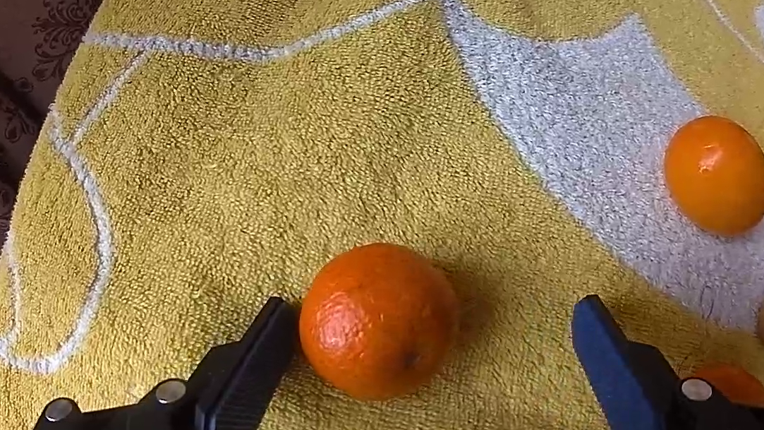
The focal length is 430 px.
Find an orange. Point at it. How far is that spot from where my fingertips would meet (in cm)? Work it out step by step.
Where the fingertips would meet: pixel (432, 299), depth ≈ 13.1 cm
Orange: pixel (378, 320), depth ≈ 9.0 cm
Forward = object depth − fingertip depth = 9.0 − 13.1 = -4.1 cm
Right of the fingertips ≈ -1.1 cm
Down from the fingertips ≈ -0.6 cm
Distance = √(forward² + right² + down²) = √((-4.1)² + (-1.1)² + (-0.6)²) = 4.3 cm
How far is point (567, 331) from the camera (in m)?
0.12
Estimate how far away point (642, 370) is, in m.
0.08
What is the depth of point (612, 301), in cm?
12.8
